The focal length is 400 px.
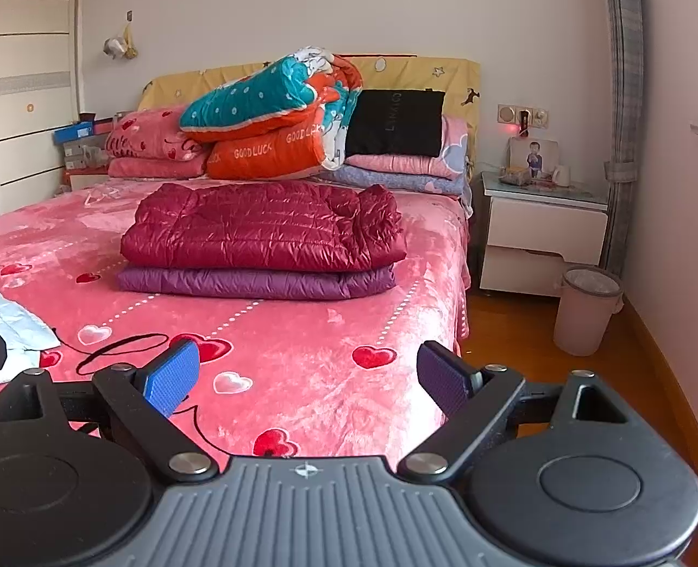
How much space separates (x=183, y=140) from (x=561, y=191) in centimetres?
146.1

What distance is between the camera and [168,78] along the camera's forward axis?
184.6cm

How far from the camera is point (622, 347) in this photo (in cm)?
123.7

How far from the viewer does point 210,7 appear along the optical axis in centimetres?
167.7

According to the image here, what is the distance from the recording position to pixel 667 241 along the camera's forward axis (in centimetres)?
107.9

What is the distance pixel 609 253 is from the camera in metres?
1.338

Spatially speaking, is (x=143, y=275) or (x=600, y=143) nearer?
(x=143, y=275)

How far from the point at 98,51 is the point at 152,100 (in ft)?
2.531

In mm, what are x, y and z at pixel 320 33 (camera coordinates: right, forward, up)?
(-115, 1598, 1131)

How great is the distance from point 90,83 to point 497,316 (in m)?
2.803

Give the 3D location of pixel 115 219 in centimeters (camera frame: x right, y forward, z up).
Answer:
(-73.0, 112.1, 19.4)

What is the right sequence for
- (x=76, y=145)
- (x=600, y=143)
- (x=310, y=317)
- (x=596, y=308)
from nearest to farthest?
(x=310, y=317)
(x=596, y=308)
(x=600, y=143)
(x=76, y=145)

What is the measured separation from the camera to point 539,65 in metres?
1.373

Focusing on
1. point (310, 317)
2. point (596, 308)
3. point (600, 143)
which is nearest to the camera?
point (310, 317)

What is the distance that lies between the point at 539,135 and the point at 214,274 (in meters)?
1.469

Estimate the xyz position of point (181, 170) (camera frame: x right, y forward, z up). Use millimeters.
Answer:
(-652, 1458, 438)

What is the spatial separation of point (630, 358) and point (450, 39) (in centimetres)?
142.6

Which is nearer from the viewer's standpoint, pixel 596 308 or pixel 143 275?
pixel 143 275

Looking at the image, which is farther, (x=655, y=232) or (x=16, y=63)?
(x=16, y=63)

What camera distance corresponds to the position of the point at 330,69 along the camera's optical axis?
1.402 metres

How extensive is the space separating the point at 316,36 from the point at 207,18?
656 millimetres

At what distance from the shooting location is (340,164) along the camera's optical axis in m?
1.367

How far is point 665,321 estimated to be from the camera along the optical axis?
106.9 centimetres
